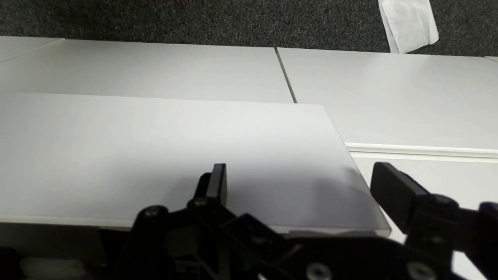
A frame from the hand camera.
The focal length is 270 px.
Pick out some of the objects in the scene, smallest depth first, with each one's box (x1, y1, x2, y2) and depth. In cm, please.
1. white drawer cabinet: [278, 48, 498, 149], 45.4 cm
2. white drawer cabinet: [0, 40, 293, 103], 54.7 cm
3. white drawer cabinet: [0, 36, 64, 62], 66.9 cm
4. white paper sheet: [379, 0, 439, 53], 84.7 cm

